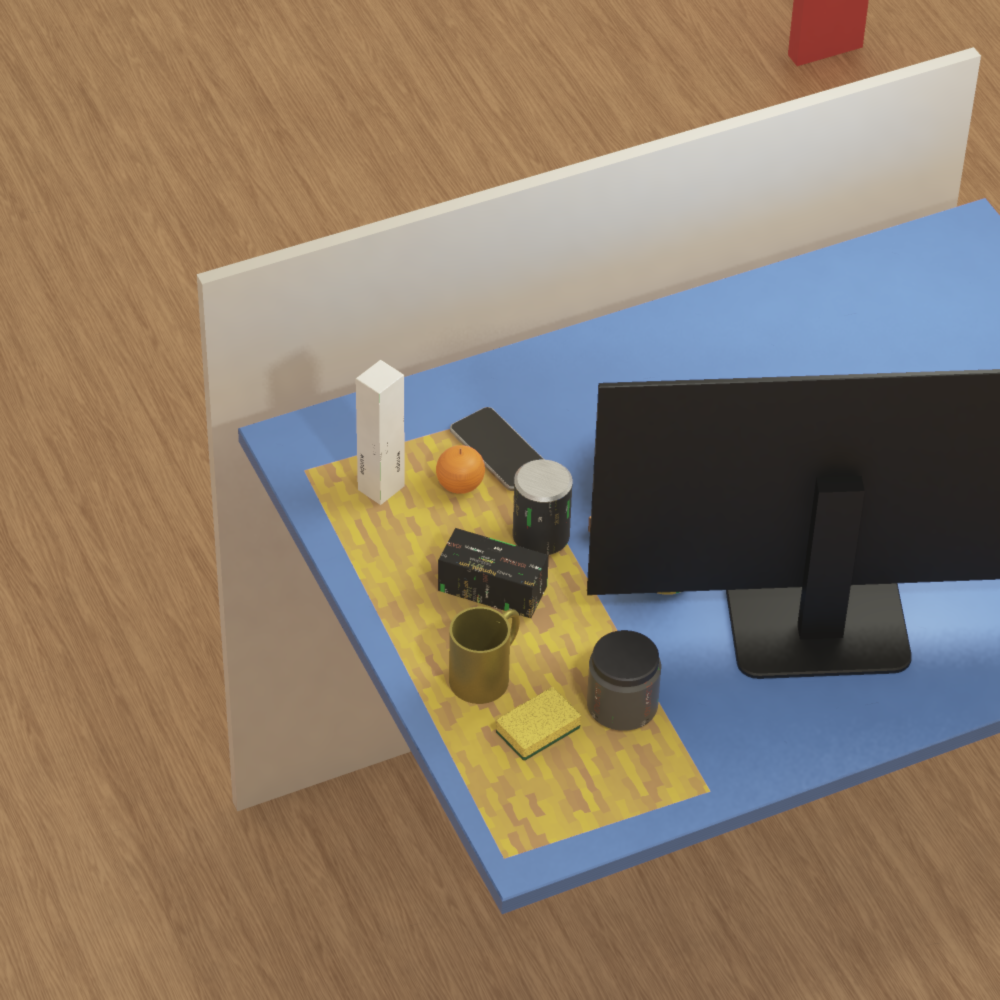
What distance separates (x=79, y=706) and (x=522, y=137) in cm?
156.7

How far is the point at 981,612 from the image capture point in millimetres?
4157

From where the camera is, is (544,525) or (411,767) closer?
(544,525)

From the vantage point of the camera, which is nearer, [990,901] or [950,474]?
[950,474]

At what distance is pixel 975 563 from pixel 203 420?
1.947 meters

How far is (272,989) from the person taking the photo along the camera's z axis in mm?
4854

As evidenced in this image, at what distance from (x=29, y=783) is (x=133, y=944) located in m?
0.355

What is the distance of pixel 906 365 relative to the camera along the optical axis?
4.459m

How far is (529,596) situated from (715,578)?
0.778 ft

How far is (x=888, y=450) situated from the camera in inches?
153.63

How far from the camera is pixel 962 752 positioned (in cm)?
518.4

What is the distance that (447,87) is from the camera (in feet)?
20.573

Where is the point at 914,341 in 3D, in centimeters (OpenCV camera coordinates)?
(56.9, -21.7, 449.1)

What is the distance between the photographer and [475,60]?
6.327 m

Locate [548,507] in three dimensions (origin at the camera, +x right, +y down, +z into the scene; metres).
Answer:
(0.061, 0.009, 4.137)

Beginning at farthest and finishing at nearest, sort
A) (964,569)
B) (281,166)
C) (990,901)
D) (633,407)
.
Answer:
(281,166)
(990,901)
(964,569)
(633,407)

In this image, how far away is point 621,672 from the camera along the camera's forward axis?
3.950 metres

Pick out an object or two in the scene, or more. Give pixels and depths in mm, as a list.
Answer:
- monitor (799, 505): 3963 mm
- phone (495, 444): 4331 mm
